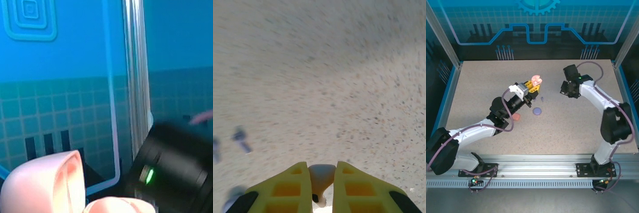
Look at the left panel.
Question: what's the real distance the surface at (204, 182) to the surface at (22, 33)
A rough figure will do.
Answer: My estimate is 50 cm.

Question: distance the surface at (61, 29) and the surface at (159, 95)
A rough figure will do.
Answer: 28 cm

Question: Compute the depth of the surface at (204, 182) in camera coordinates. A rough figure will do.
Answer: 22 cm, roughly.

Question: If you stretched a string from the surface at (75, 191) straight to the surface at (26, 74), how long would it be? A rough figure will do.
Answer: 58 cm

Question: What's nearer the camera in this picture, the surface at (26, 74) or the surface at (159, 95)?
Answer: The closer one is the surface at (26, 74).

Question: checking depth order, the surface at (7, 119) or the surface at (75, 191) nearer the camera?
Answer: The surface at (75, 191), I think.

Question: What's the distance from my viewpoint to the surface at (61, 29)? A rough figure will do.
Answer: Close to 70 cm.

